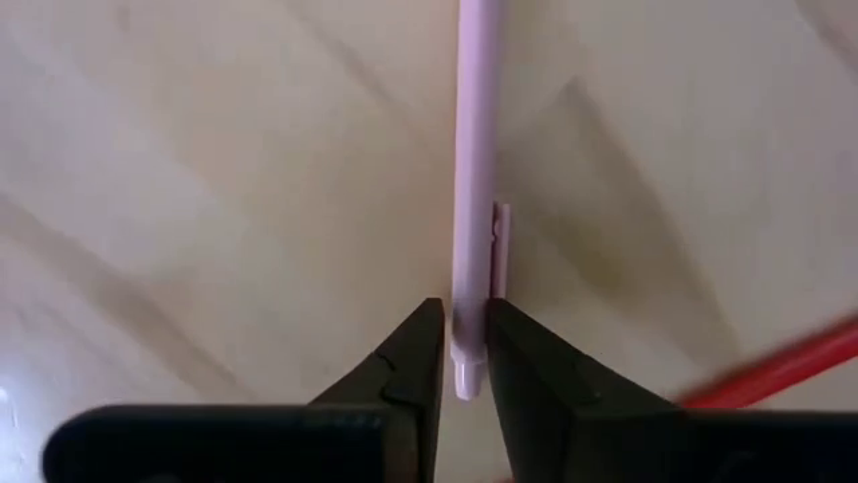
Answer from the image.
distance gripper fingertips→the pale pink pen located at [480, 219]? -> 2.7 centimetres
